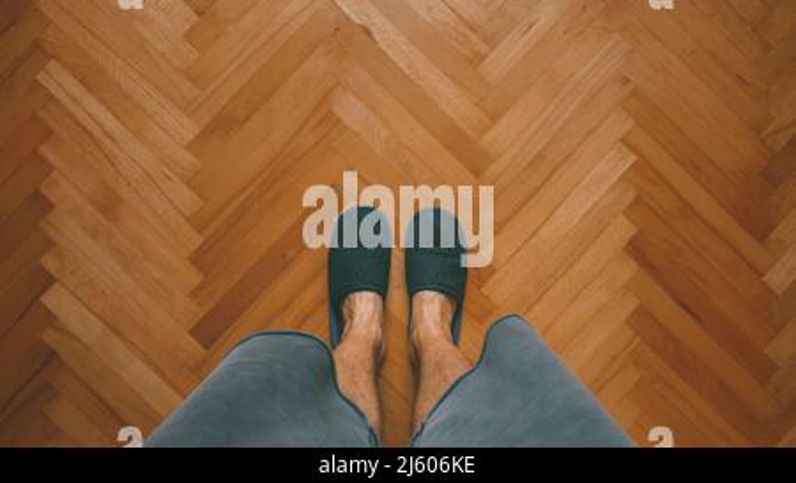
the dark teal slipper near <356, 260> how wide
a. 0.42 metres
b. 0.21 metres
c. 0.11 metres
-> c
Do you know how wide the pair of slippers near <375, 253> is?
a. 0.16 metres
b. 0.24 metres
c. 0.49 metres
d. 0.34 metres
-> b
If I'm looking through this camera, how far away is the pair of slippers near <375, 253>?
a. 2.70 metres
b. 5.70 metres
c. 12.01 metres
d. 1.28 metres
-> d
